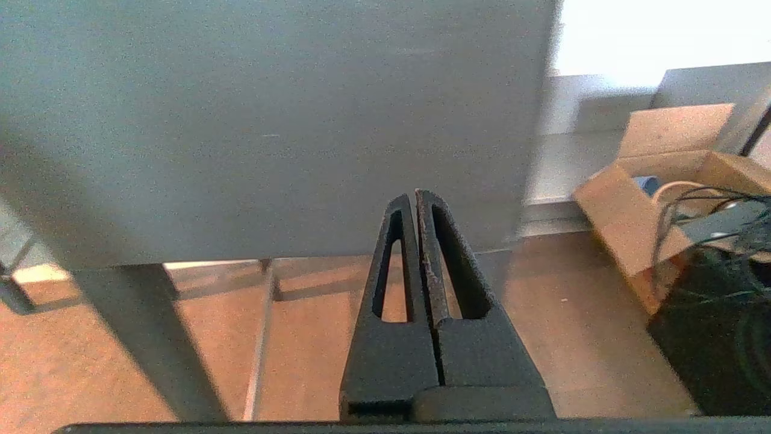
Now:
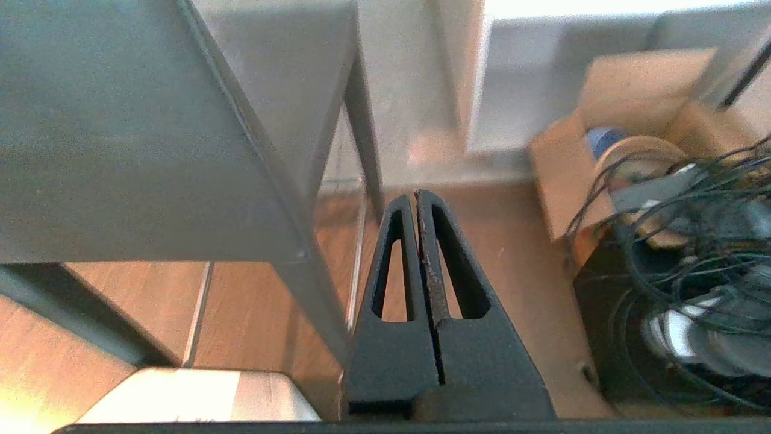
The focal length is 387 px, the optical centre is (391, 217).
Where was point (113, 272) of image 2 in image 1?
hidden
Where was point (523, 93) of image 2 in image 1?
[548, 158]
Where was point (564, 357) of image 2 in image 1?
[666, 406]
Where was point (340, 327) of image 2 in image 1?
hidden
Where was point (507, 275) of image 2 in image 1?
[577, 326]
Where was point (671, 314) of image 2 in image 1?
out of view
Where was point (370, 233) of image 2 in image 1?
hidden
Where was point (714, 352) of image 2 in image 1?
out of view
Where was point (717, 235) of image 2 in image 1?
out of view
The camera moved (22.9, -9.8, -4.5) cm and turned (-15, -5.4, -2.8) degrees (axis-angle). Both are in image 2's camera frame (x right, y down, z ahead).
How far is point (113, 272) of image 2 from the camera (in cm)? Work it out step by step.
Match in image 1: hidden, so can't triangulate
Depth ~ 101.2 cm
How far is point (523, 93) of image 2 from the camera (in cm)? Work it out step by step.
Match in image 1: (548, 158)
Lens distortion: small
With the camera's turn undone = (548, 158) rotated by (15, 5.4, 2.8) degrees = (613, 52)
Disparity in x = 613 - 523 = 90 px
Pixels from centre = 613 - 391 = 222 px
Depth = (focal length * move right - pixels from centre * move ahead) / disparity = (387 * 22.9 - 222 * (-4.5)) / 90 = (8862.3 - (-999)) / 90 = 9861.3 / 90 = 109.6 cm
